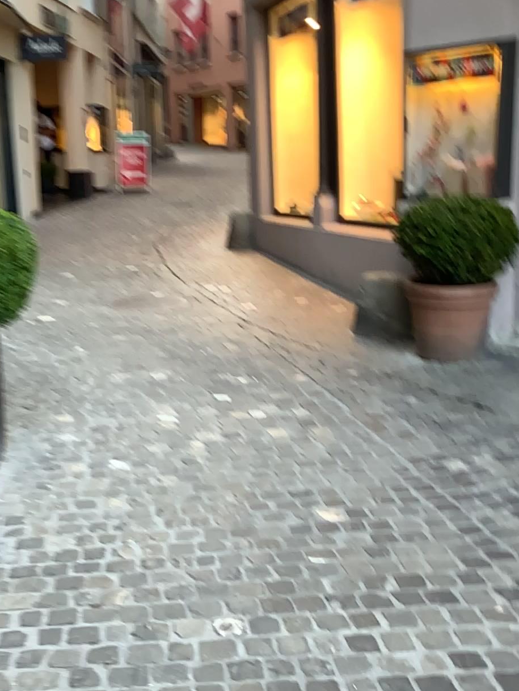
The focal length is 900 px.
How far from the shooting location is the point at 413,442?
13.2 ft

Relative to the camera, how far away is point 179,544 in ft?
10.1

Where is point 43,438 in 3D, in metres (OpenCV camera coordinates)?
(-0.97, 0.42, 4.01)

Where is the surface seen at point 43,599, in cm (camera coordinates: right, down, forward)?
(-65, 76, 266)

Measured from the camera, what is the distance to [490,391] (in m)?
4.71

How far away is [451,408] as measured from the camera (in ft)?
14.7

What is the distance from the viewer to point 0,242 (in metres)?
3.73

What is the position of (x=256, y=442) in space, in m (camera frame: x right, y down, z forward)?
(-0.02, 0.43, 4.01)

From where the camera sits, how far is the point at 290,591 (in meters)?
2.77

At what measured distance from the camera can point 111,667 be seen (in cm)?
232

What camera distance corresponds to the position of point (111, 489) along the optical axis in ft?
11.6

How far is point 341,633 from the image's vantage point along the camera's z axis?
252cm
